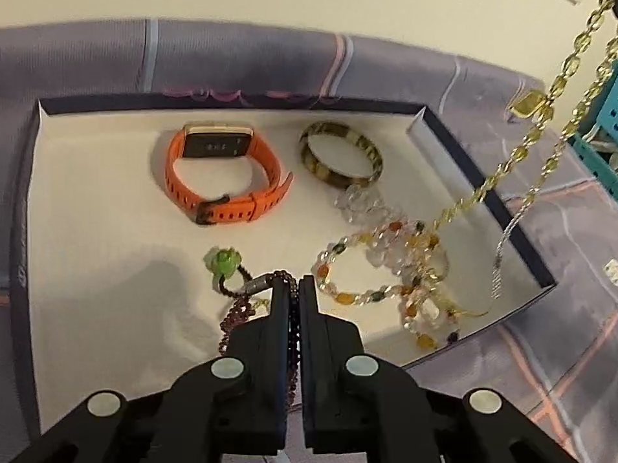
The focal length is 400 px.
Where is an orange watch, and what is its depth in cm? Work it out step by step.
Position in the image: (197, 140)
Endpoints: (182, 129), (260, 216)
Size in the image = √((260 - 182)² + (216 - 129)²) = 117 px
Real size ≈ 6.7 cm
Distance = focal length · real size / size in the image = 400 · 6.7 / 117 = 22.9 cm
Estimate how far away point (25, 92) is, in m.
0.233
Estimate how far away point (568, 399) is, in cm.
18.9
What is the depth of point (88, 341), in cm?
14.5
